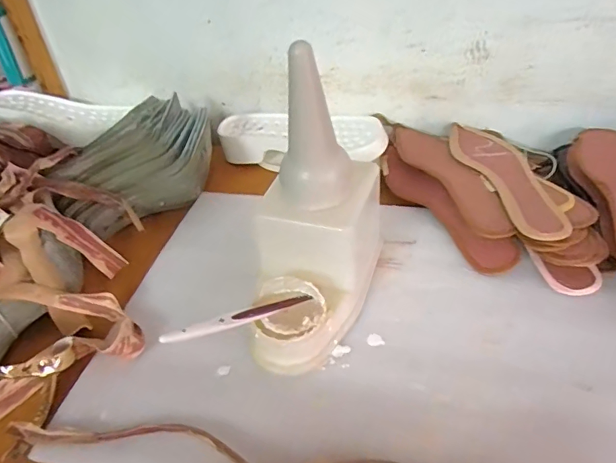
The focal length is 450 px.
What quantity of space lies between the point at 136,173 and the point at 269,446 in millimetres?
369

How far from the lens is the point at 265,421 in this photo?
40.1 centimetres

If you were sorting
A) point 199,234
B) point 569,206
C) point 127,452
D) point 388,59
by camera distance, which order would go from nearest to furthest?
1. point 127,452
2. point 569,206
3. point 199,234
4. point 388,59

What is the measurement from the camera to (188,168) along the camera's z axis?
575 mm

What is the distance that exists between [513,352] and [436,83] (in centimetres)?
38.8

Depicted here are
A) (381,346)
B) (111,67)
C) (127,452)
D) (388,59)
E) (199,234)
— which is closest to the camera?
(127,452)

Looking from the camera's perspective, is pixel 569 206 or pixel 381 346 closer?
pixel 381 346

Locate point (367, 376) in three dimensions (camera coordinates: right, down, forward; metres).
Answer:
(0.054, 0.131, 0.410)

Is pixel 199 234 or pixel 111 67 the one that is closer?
pixel 199 234

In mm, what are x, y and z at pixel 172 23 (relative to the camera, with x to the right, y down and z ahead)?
(-203, -312, 682)

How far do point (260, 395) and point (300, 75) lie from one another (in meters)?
0.279

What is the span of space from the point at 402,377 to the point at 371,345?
0.041 meters

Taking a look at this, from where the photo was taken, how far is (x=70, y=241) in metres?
0.495

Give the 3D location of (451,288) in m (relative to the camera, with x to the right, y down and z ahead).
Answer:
(0.148, 0.058, 0.468)

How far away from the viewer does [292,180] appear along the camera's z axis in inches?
16.32

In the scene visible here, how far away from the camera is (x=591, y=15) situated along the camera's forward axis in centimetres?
54.3

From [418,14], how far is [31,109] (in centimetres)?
58.3

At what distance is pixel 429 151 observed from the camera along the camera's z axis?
24.13 inches

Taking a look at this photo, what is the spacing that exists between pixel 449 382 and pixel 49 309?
1.318 ft

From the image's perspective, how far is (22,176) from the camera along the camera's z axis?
20.62 inches

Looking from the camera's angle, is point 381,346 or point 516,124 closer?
point 381,346

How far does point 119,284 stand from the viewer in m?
0.522

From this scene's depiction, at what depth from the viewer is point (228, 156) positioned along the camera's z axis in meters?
0.686
